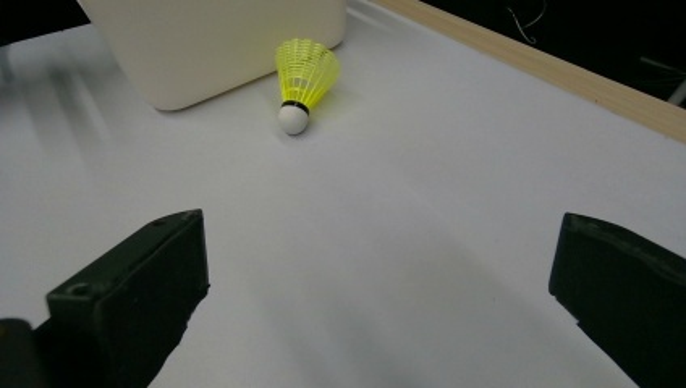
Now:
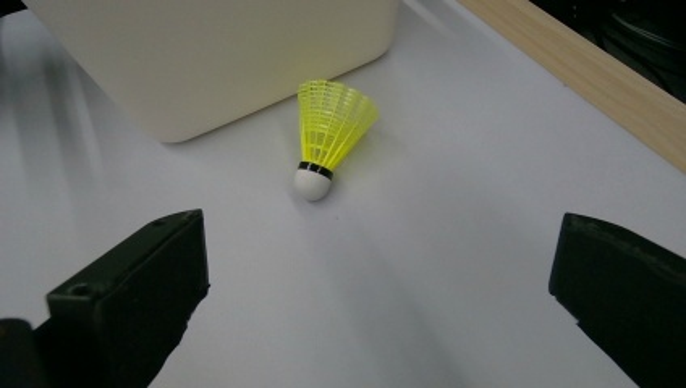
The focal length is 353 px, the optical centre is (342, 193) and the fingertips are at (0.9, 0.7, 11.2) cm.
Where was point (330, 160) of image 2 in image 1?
[306, 99]
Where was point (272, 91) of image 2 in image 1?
[255, 65]
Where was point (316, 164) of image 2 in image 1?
[295, 101]
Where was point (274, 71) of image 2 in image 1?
[255, 45]
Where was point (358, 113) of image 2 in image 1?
[324, 63]
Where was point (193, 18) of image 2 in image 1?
out of view
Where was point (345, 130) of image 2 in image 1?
[315, 75]
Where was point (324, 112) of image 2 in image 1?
[298, 62]
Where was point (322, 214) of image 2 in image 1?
[304, 144]
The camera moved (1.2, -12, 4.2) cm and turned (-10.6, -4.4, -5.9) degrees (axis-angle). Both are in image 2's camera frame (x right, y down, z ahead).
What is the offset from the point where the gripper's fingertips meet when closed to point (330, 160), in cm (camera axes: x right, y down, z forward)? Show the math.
In image 1: (306, 99)
Lens distortion: small
With the camera's turn undone = (306, 99) rotated by (10.6, 4.4, 5.9) degrees = (346, 23)
Shift in y = 23 - 160 = -137 px
Pixels from centre = 23 - 193 = -170 px
Depth = (focal length · move down - pixels from centre · move ahead) / shift = (353 · (-12) - (-170) · 4.2) / (-137) = (-4236 - (-714)) / (-137) = -3522 / (-137) = 25.7 cm
Right of the camera = (x - centre x) · depth / focal length = (330 - 342) · 25.7 / 353 = -0.9 cm
Down from the camera = (y - centre y) · depth / focal length = (160 - 193) · 25.7 / 353 = -2.4 cm
From the fingertips = (right, down, depth) - fingertips = (-0.9, -2.4, 25.7) - (0.9, 0.7, 11.2) = (-1.8, -3.1, 14.5) cm
Between the fingers? no
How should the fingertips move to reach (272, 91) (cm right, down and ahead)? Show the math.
In image 1: (255, 65)
Lens distortion: small
With the camera's turn undone = (255, 65) rotated by (10.6, 4.4, 5.9) degrees = (295, -20)
Shift in y = -20 - 91 = -111 px
Pixels from centre = -20 - 193 = -213 px
Depth = (focal length · move down - pixels from centre · move ahead) / shift = (353 · (-12) - (-213) · 4.2) / (-111) = (-4236 - (-894.6)) / (-111) = -3341.4 / (-111) = 30.1 cm
Right of the camera = (x - centre x) · depth / focal length = (272 - 342) · 30.1 / 353 = -6.0 cm
Down from the camera = (y - centre y) · depth / focal length = (91 - 193) · 30.1 / 353 = -8.7 cm
From the fingertips = (right, down, depth) - fingertips = (-6.0, -8.7, 30.1) - (0.9, 0.7, 11.2) = (-6.9, -9.4, 18.9) cm
Between the fingers? no
